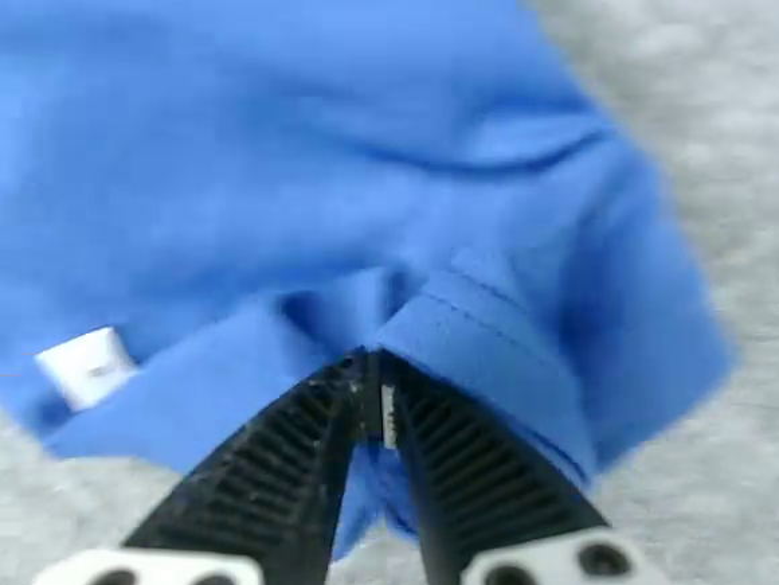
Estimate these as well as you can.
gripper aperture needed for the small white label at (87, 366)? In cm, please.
Just about 2.0 cm.
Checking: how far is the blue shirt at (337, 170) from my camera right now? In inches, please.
Its depth is about 5.4 in.
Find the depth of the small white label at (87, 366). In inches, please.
The camera is 5.9 in from the small white label at (87, 366).
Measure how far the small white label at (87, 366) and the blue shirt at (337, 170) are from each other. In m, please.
Around 0.079 m, point to point.
